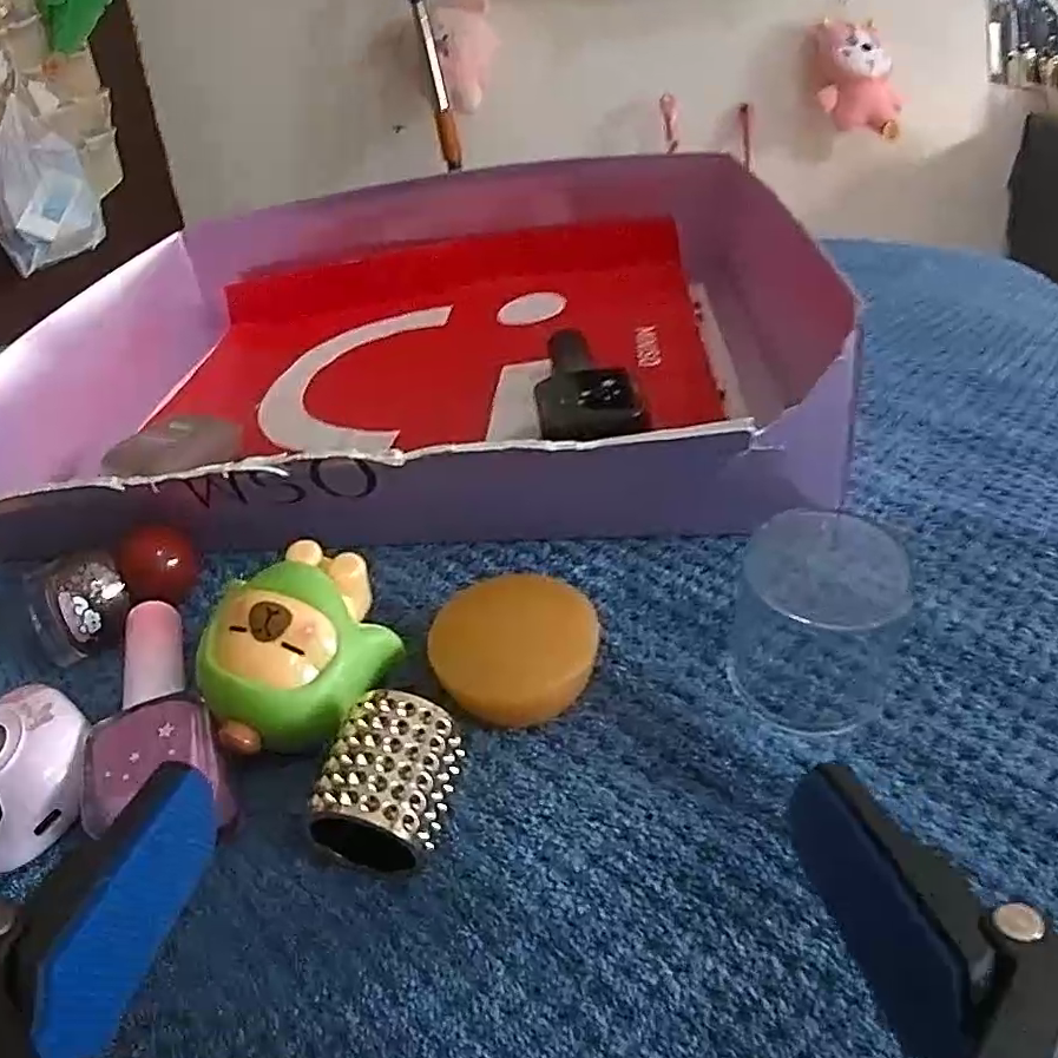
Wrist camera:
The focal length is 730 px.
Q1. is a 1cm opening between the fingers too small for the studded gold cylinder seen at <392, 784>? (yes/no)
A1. Yes.

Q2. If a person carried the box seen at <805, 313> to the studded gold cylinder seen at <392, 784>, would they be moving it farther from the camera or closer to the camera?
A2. Closer.

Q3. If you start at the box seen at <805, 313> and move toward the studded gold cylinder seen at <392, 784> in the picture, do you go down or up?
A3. Down.

